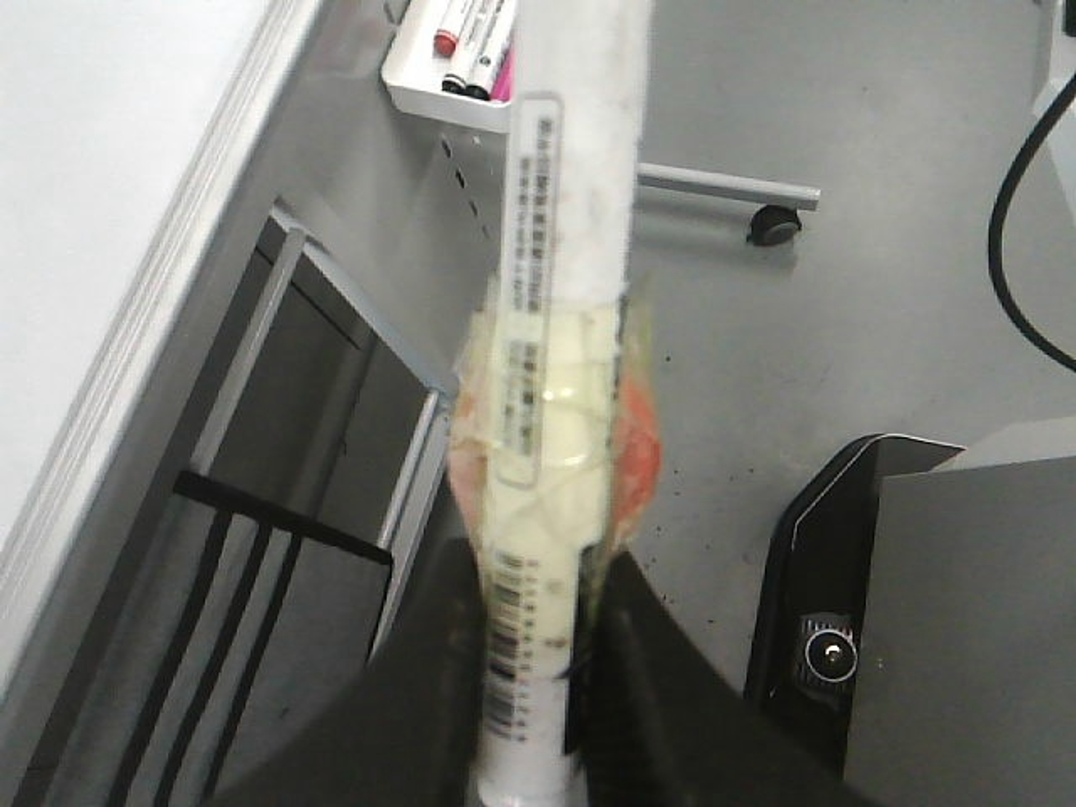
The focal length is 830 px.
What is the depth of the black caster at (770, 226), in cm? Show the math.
True size ≈ 6.6 cm
Endpoints: (750, 226), (801, 226)
Size in the image = 801 − 750 = 51 px
Depth = focal length × true size / size in the image = 830 × 6.6 / 51 = 107.4 cm
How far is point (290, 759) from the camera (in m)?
0.065
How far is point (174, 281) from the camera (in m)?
0.305
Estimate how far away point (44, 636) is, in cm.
28.2
